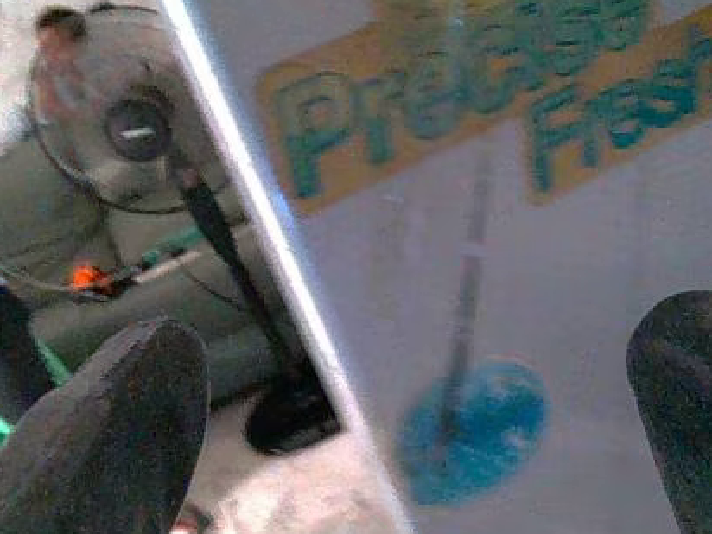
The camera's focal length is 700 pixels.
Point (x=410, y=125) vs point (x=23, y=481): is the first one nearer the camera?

no

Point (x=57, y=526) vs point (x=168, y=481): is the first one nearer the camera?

yes

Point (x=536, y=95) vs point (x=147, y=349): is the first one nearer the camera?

no

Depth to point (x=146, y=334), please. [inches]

It's 3.5 inches away.

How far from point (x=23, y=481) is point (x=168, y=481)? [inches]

It's about 0.9 inches.

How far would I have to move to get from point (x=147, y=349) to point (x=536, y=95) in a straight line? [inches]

Approximately 5.8 inches.

